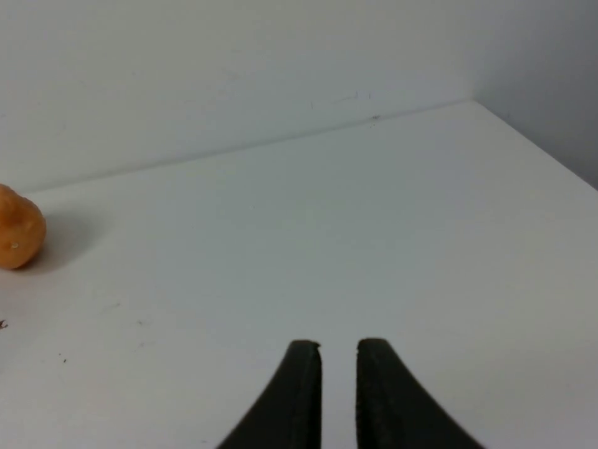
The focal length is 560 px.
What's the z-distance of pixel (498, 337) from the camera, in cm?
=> Approximately 32.4 centimeters.
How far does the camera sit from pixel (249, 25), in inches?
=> Approximately 21.0 inches.
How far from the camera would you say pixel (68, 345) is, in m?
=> Approximately 0.374 meters.
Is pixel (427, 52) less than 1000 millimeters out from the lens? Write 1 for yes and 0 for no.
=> 1
